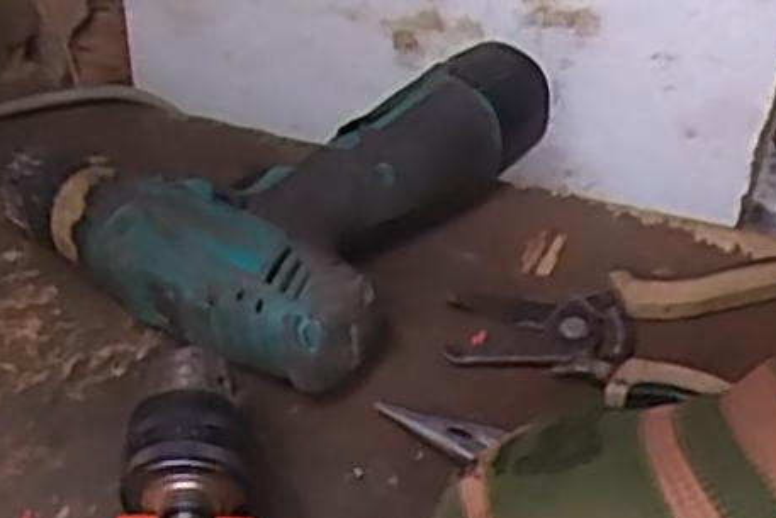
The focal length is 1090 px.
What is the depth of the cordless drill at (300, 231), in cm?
47.9
